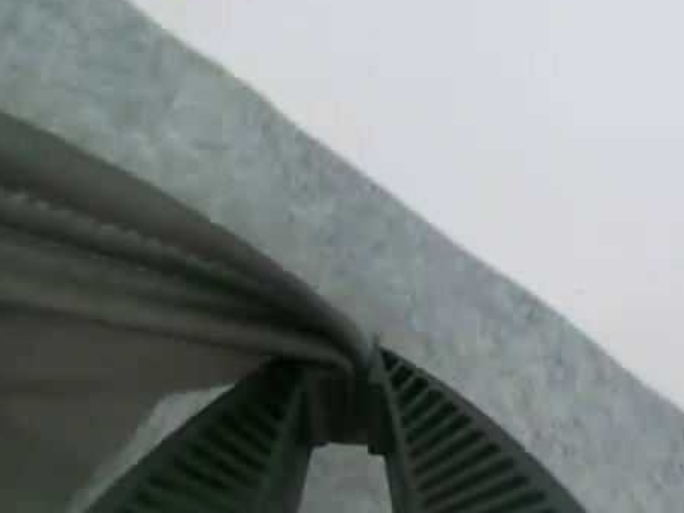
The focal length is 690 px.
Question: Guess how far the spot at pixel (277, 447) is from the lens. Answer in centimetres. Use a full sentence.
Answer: From the lens, the spot at pixel (277, 447) is about 10.0 centimetres away.

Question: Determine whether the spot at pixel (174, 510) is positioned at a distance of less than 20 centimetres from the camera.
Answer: Yes.

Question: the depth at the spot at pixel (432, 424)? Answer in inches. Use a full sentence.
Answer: From the lens, the spot at pixel (432, 424) is about 4.1 inches away.

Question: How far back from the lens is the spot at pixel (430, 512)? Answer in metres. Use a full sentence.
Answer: The z-distance from the camera to the spot at pixel (430, 512) is 0.087 metres.

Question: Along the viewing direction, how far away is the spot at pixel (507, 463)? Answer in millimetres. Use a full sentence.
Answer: The camera is separated from the spot at pixel (507, 463) by 94 millimetres.

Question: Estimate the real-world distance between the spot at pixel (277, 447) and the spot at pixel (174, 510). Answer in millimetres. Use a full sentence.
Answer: The estimated distance from the spot at pixel (174, 510) to the spot at pixel (277, 447) is 18 millimetres.

